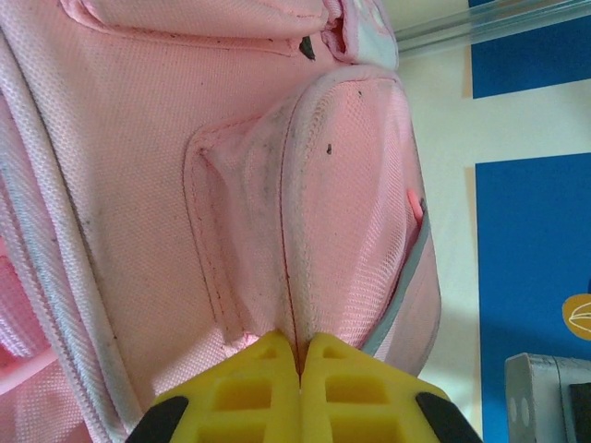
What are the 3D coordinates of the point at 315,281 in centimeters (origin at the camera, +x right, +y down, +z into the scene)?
(0.5, 1.5, 9.3)

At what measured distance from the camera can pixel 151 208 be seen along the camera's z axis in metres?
0.09

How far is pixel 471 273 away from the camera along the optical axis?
55.8 cm

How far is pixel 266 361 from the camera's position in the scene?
7.7 cm

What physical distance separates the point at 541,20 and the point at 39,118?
702 mm

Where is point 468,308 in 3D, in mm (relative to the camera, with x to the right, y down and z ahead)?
(265, 135, 554)

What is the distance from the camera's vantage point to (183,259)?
3.91 inches

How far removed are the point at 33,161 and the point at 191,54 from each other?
0.05 m

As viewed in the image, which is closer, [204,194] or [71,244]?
[71,244]

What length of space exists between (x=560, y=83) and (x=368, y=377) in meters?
0.65

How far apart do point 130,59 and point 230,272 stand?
0.06 m

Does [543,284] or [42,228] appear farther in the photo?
[543,284]

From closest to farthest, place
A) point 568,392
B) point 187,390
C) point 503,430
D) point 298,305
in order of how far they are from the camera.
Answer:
1. point 187,390
2. point 298,305
3. point 568,392
4. point 503,430

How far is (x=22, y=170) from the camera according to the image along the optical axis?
73 millimetres

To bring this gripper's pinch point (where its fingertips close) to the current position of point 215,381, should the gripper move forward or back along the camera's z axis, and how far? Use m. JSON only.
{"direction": "back", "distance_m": 0.025}

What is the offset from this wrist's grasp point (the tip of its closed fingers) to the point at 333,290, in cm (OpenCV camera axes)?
(0.9, -1.6, 0.6)

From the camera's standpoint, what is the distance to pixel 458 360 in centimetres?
55.1

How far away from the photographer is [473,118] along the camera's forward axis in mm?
587

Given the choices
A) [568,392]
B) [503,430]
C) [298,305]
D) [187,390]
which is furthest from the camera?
[503,430]

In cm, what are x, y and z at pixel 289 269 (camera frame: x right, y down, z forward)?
(-0.2, 1.2, 9.1)

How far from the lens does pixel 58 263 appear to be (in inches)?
3.03

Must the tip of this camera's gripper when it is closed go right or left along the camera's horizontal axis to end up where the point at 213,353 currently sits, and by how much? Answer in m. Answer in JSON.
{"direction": "left", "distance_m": 0.025}

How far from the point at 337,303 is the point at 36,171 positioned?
0.08m

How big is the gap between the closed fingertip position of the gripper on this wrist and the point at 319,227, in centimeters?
3.4

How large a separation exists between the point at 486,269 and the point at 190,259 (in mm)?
554

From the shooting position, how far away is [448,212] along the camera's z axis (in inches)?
23.05

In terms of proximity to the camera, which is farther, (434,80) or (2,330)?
(434,80)
